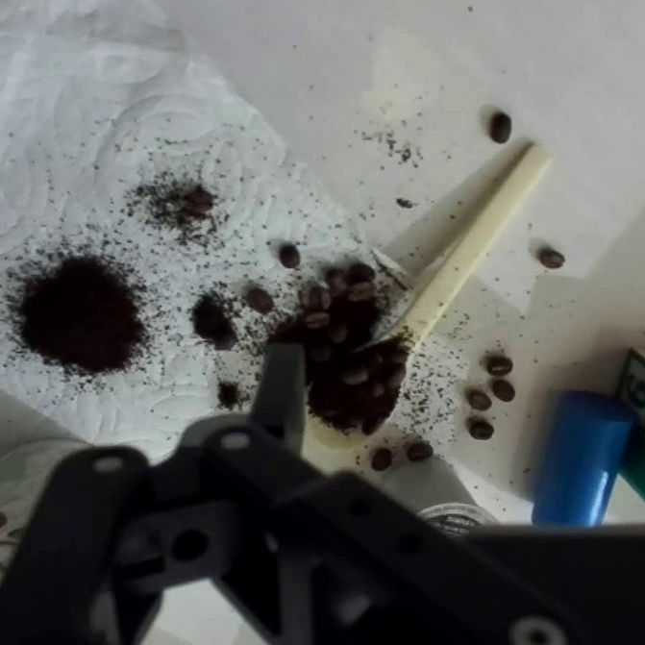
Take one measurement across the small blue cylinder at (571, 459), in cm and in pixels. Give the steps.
Physical size ≈ 3.0 cm
Edge pixels: (544, 452), (617, 472)
Size in pixels = √((617 - 544)² + (472 - 452)²) = 76 px
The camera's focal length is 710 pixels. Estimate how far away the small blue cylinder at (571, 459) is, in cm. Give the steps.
Distance = focal length × physical size / size in pixels = 710 × 3.0 / 76 = 28.0 cm
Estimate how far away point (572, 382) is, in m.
0.31
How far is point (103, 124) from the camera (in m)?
0.25
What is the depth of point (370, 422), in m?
0.29
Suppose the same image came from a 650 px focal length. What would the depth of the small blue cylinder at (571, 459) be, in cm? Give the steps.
Distance = focal length × physical size / size in pixels = 650 × 3.0 / 76 = 25.7 cm
